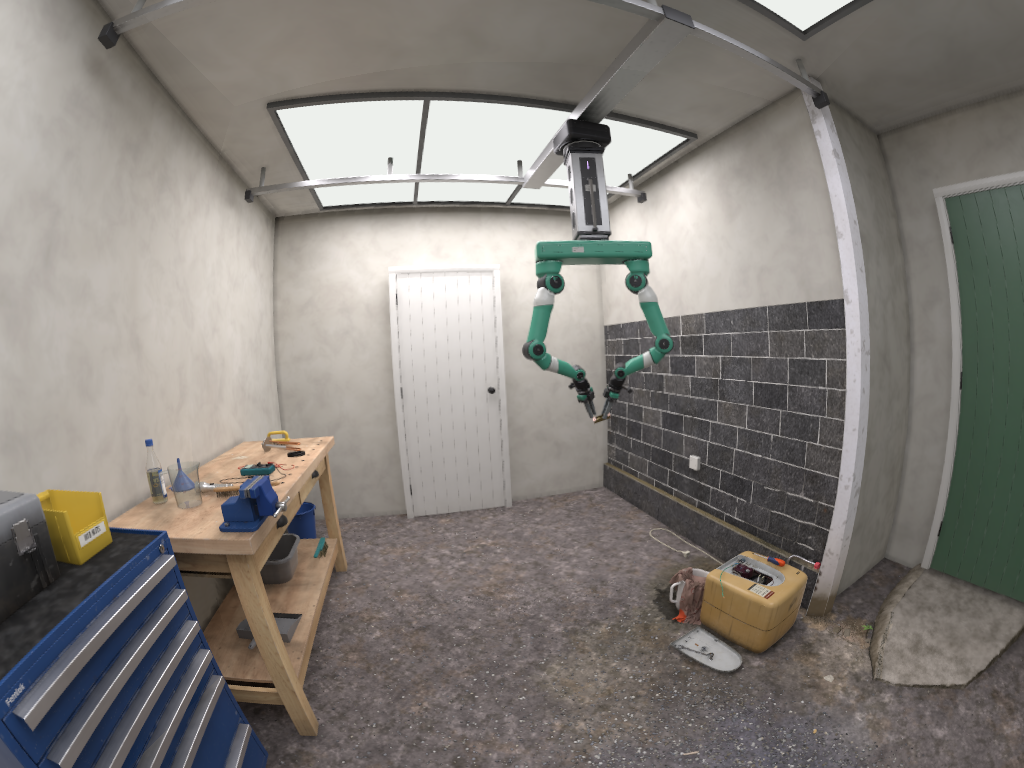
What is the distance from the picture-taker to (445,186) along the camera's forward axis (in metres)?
2.774

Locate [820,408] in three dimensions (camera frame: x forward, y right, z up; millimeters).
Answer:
(1545, 1445, -115)

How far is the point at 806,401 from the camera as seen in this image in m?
1.628

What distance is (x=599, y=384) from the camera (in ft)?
12.156

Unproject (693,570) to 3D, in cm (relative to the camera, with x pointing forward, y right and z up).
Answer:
(182.4, 93.5, -96.1)

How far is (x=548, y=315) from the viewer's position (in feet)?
5.709

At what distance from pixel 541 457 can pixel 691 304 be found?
187.2cm

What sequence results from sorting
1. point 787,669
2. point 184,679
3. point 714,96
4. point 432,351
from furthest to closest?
point 432,351 > point 714,96 > point 787,669 > point 184,679

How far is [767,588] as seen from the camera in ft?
4.467

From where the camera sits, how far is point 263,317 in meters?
2.699

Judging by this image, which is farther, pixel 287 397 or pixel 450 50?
pixel 287 397

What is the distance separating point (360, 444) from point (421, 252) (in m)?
1.661

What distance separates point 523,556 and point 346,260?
262.6 centimetres

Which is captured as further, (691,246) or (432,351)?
(432,351)

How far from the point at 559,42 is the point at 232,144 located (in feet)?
5.844

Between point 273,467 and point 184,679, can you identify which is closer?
point 184,679

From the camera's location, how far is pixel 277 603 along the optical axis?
4.954ft

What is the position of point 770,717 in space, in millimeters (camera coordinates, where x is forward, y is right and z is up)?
(929, 943, -1217)

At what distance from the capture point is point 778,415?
181.3cm

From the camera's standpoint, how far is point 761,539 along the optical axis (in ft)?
6.251

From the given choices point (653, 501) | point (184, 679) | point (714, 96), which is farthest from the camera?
point (653, 501)

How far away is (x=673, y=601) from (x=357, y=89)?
290.3 cm

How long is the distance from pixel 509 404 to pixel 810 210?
268.3 cm
